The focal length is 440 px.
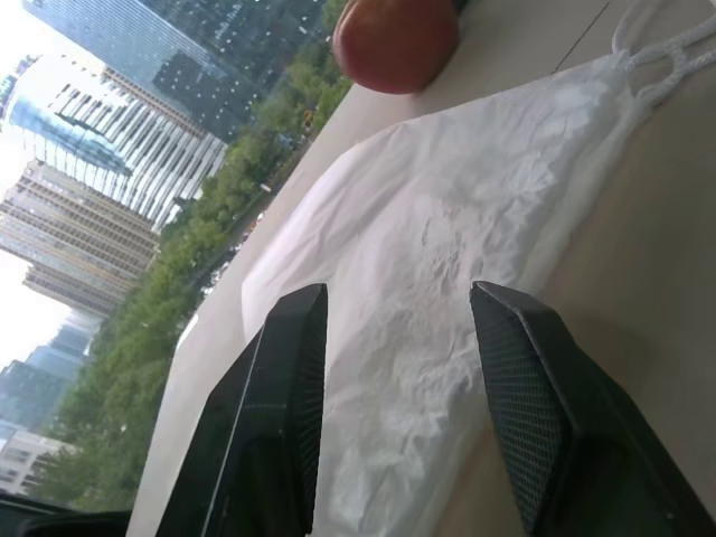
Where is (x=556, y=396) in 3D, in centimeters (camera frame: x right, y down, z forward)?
(2.8, 1.8, 6.2)

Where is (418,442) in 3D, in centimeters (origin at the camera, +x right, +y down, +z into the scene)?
(1.7, 4.8, 12.1)

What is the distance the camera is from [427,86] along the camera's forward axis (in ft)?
1.104

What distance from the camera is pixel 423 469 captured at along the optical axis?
0.118 m

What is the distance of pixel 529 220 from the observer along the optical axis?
15.2 cm

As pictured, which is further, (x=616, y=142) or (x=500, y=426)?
(x=616, y=142)

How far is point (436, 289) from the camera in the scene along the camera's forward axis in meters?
0.166

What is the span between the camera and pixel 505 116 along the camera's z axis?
7.92 inches

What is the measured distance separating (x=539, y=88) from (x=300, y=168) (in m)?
0.373

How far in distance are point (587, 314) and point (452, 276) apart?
5.1 centimetres

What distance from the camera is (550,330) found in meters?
0.072

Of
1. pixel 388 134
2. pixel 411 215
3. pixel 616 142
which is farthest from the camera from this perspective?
pixel 388 134

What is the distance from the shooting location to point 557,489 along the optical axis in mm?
62

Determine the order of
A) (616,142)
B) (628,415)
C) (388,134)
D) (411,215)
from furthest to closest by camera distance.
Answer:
(388,134)
(411,215)
(616,142)
(628,415)

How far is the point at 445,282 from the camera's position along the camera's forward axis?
164 millimetres

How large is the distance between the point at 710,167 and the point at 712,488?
8.5 cm

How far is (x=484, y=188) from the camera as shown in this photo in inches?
7.15

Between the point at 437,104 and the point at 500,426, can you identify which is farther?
the point at 437,104

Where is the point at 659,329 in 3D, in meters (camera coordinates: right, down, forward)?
(0.072, 0.015, 0.104)

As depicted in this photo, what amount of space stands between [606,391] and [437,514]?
0.068 m

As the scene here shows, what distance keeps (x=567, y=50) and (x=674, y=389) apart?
17.3cm

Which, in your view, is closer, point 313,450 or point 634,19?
point 313,450

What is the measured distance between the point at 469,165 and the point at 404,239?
46mm
